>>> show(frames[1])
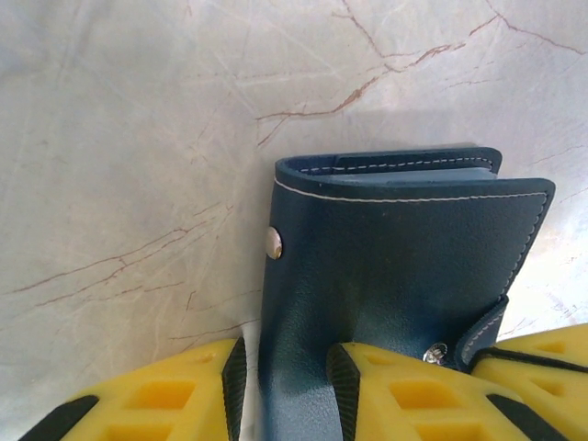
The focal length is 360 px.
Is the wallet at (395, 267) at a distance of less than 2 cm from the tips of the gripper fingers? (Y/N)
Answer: N
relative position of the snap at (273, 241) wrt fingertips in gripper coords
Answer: left: 0.4 cm, up: 3.4 cm and forward: 0.0 cm
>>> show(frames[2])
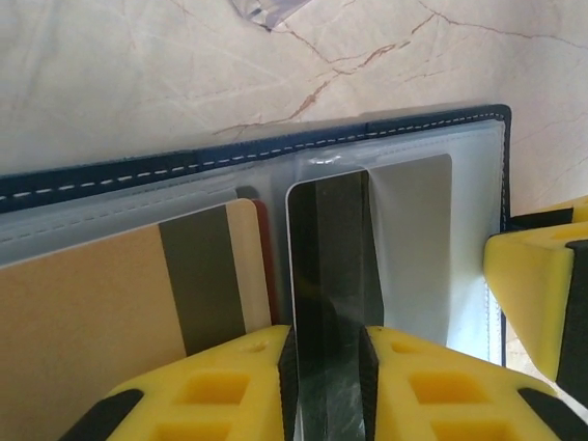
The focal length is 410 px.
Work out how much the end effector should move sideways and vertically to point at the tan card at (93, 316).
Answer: left: 4.0 cm and up: 2.3 cm
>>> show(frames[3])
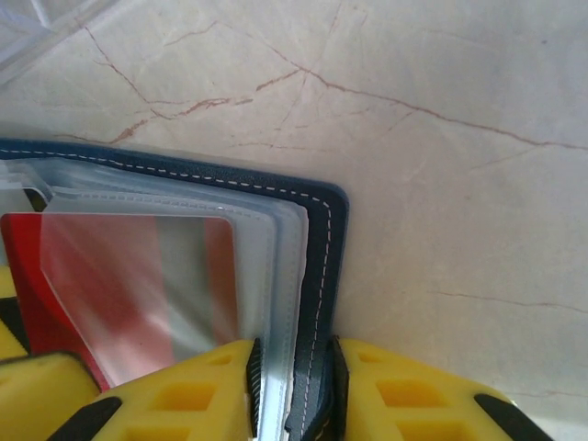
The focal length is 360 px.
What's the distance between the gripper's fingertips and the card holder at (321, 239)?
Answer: 3.4 cm
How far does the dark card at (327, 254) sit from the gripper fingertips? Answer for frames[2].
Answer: 2.1 cm
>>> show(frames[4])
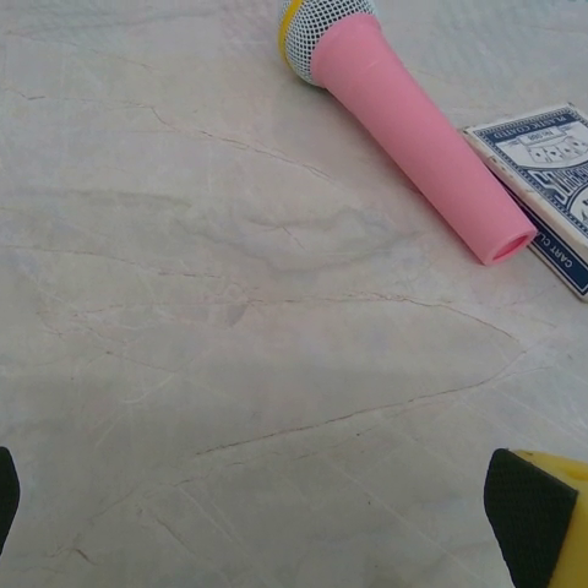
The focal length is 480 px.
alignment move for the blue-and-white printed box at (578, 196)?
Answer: right: 13.1 cm and up: 2.5 cm
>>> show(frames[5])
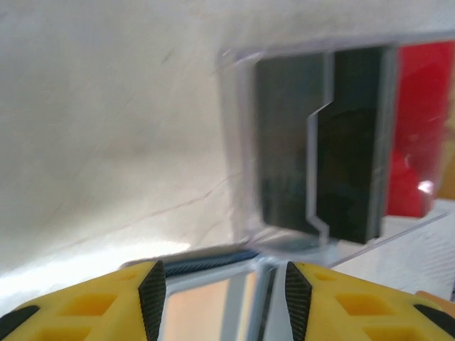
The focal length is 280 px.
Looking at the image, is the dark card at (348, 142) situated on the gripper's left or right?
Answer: right
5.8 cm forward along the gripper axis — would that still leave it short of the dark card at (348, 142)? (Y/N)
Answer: N
